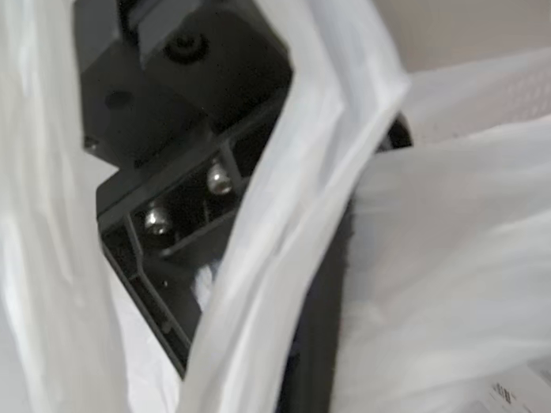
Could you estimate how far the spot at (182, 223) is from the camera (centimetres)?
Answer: 13.4 cm
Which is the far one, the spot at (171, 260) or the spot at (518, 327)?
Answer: The spot at (171, 260)
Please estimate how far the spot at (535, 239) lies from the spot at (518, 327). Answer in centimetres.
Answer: 1.5 cm
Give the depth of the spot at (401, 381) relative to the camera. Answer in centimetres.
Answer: 11.2 cm
